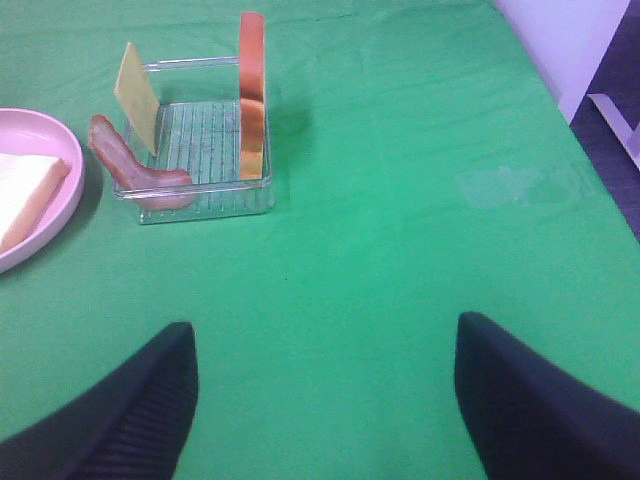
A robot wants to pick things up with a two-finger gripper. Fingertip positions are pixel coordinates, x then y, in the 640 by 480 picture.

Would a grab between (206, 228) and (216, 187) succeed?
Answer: Yes

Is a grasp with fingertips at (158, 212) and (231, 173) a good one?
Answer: No

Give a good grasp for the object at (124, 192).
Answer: [[193, 222], [197, 164]]

